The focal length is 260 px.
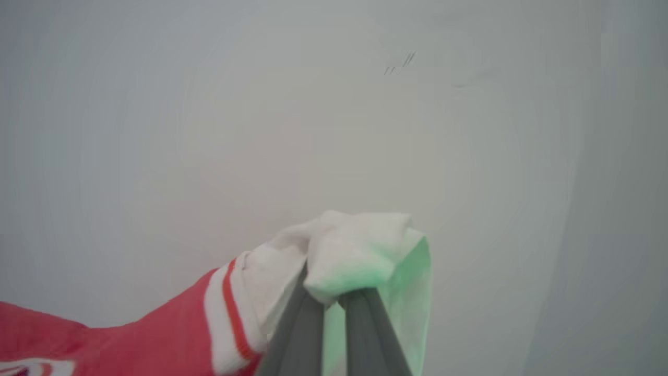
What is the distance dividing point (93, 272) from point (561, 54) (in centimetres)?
69.3

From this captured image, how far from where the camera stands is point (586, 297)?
0.342 m

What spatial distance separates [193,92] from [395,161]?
31.4cm

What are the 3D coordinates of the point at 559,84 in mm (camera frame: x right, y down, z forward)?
(313, -142, 344)

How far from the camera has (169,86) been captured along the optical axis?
0.379 m

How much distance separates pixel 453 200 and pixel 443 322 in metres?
0.155

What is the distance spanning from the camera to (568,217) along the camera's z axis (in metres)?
0.339

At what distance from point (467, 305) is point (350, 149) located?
0.252 metres

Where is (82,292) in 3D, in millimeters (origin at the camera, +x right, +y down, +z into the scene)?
(-321, 136, 318)

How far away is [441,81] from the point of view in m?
0.339

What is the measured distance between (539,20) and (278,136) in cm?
40.0

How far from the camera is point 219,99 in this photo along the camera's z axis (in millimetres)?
381

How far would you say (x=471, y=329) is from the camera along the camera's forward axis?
32.1 cm

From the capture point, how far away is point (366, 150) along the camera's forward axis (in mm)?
370

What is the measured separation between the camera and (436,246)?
319 mm

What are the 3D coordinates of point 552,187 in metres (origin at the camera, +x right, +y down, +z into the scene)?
(0.293, 0.000, 0.336)

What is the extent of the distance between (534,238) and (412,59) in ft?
0.911

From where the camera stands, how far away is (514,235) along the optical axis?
12.47 inches
